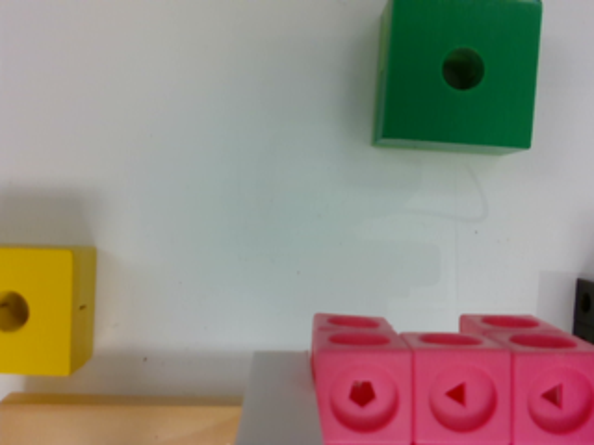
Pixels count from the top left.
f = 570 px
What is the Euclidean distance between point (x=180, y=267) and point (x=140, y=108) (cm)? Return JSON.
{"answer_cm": 7}
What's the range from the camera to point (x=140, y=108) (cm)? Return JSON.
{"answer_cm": 25}
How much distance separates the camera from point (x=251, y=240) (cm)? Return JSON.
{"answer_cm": 25}
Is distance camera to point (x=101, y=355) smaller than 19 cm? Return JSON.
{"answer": false}
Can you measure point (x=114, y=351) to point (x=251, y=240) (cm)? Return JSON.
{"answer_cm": 8}
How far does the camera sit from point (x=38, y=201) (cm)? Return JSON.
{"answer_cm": 24}
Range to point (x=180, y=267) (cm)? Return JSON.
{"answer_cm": 25}
